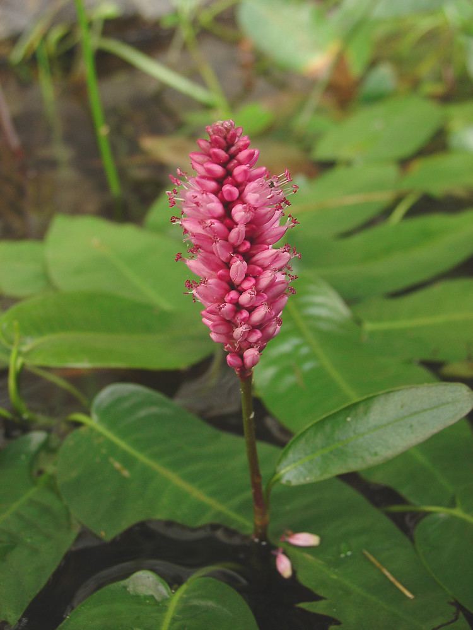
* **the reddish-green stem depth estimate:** 139 mm
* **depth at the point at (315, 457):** 137 mm
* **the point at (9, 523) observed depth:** 150 mm
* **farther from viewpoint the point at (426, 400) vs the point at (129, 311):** the point at (129, 311)
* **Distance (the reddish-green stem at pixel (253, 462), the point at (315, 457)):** 9 mm
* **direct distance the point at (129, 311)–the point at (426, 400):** 71 mm
